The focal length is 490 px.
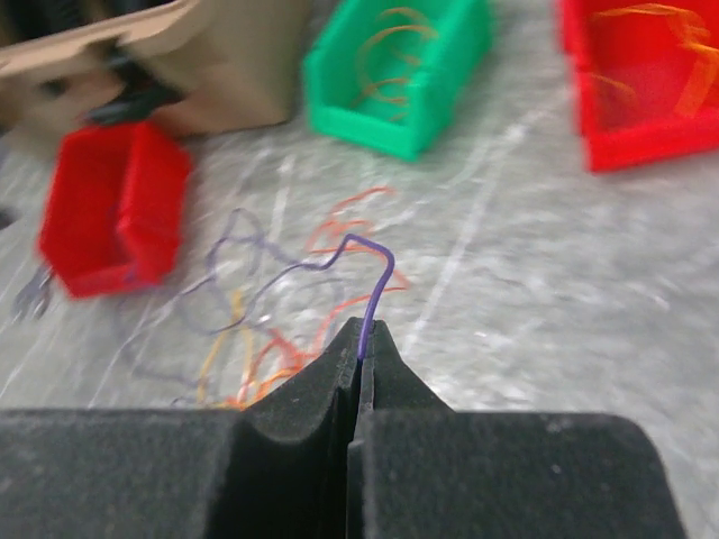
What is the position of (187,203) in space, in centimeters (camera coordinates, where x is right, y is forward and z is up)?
(-19.3, 55.7, 7.4)

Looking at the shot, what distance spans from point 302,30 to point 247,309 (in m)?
0.324

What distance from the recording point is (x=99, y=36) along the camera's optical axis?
41.2cm

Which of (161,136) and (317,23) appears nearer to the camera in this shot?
(161,136)

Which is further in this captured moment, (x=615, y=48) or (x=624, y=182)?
(x=615, y=48)

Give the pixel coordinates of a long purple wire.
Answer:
[389,265]

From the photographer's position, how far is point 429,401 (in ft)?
0.274

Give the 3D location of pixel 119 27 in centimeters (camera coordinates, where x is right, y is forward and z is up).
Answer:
(-19.5, 40.2, 19.7)

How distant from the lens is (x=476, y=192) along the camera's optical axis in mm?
420

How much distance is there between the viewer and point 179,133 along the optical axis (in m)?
0.575

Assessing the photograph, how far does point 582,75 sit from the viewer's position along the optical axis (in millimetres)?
331

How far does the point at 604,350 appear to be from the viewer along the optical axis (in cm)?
33.9

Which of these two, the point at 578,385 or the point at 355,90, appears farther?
the point at 355,90

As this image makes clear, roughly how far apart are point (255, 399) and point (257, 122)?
290 mm

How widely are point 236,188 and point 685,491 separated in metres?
0.474

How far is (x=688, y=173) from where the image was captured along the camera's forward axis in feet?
1.169

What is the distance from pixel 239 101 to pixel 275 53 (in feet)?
0.202

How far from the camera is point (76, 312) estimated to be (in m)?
0.568
